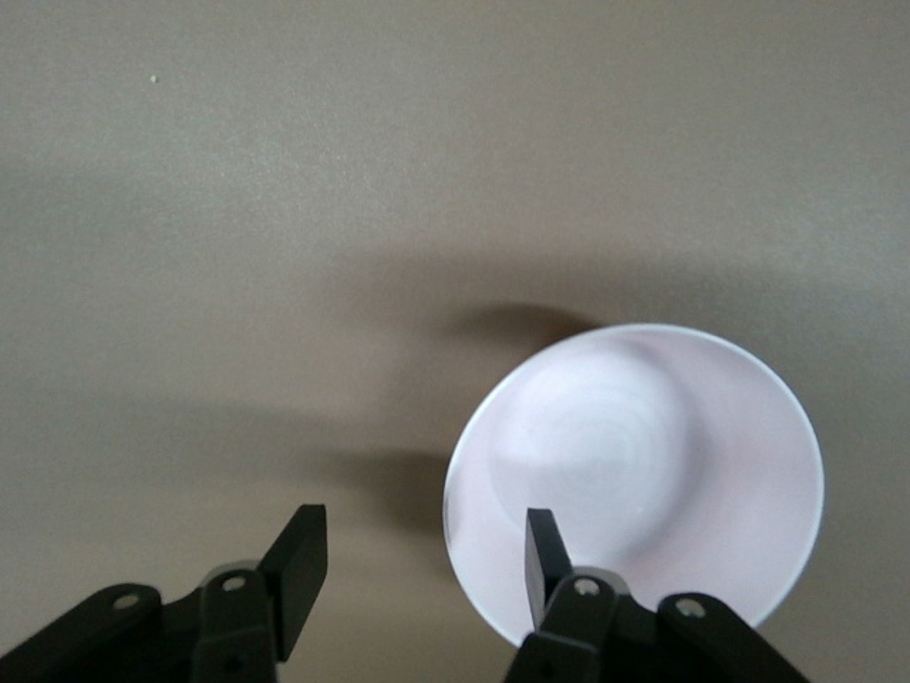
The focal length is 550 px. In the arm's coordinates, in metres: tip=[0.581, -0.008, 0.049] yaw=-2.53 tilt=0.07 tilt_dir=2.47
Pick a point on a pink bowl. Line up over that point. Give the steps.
Pink bowl: pixel (637, 477)
Going straight down, the gripper lands at: (430, 486)
Error right in the picture ≈ 0.079 m
Error up in the picture ≈ 0.003 m
Picture right, in the arm's axes = (cos(yaw), sin(yaw)) = (cos(-2.53), sin(-2.53)) = (-0.819, -0.574)
Picture up, in the arm's axes = (-sin(yaw), cos(yaw)) = (0.574, -0.819)
Move = error right × picture right + error up × picture up = 0.079 × (-0.819, -0.574) + 0.003 × (0.574, -0.819) = (-0.063, -0.048) m
Goal = tip + move = (0.581, -0.008) + (-0.063, -0.048) = (0.518, -0.056) m
Length of the move = √((-0.063)² + (-0.048)²) = 0.079 m
Lined up already (within 0.02 m)? 0.079 ≥ 0.02, so no
